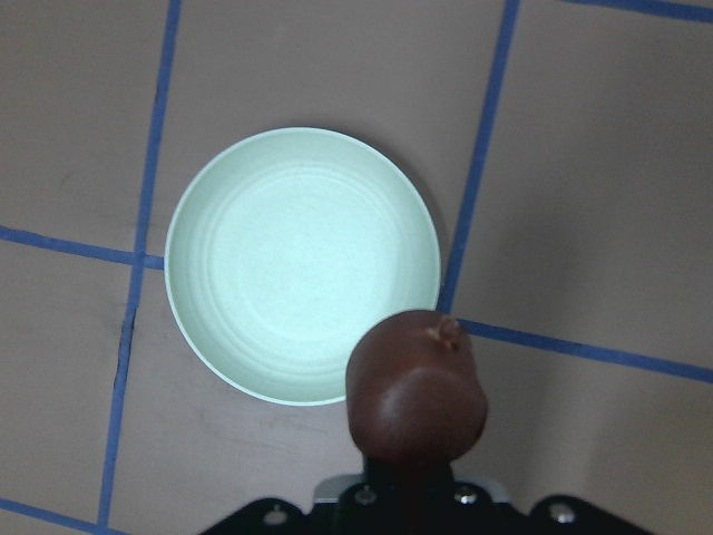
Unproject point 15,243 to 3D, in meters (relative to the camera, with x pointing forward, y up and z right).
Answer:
(0.418, 0.019, -0.282)

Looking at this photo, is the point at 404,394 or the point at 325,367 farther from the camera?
the point at 325,367

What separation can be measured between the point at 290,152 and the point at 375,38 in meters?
0.101

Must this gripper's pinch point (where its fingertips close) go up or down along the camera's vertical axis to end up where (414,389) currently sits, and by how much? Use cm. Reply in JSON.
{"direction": "up", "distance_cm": 2.9}

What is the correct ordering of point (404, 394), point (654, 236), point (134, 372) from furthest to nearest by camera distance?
point (134, 372)
point (654, 236)
point (404, 394)

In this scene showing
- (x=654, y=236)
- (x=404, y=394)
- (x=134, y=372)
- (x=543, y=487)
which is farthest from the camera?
(x=134, y=372)

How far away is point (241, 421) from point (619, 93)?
0.370m

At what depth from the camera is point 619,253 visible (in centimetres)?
36.4

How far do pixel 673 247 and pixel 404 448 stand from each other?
316mm

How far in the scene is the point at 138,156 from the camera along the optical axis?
397 mm

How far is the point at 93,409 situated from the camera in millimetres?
427

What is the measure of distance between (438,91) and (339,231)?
122mm

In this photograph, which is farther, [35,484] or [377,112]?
[35,484]

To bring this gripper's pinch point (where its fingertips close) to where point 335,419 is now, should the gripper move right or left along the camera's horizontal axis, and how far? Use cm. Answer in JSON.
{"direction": "left", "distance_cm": 3.2}

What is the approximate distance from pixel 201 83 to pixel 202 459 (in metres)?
0.297

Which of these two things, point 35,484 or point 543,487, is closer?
point 543,487

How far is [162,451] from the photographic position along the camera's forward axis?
0.424 m

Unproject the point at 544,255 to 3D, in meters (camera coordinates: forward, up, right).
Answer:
(0.370, 0.008, 0.131)

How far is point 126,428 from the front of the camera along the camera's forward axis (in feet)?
1.395

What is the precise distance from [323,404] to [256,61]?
0.835 feet

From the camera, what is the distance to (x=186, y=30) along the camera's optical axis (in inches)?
15.02

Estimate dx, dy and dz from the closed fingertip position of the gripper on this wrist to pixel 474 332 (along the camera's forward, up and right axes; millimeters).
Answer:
(221, 10, 71)

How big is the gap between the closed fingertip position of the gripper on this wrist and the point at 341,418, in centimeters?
24.9

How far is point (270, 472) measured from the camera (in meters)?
0.414

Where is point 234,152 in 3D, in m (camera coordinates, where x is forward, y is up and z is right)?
(0.360, 0.080, -0.089)

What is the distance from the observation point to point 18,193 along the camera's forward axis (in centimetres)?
41.3

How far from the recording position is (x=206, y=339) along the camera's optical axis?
39.1cm
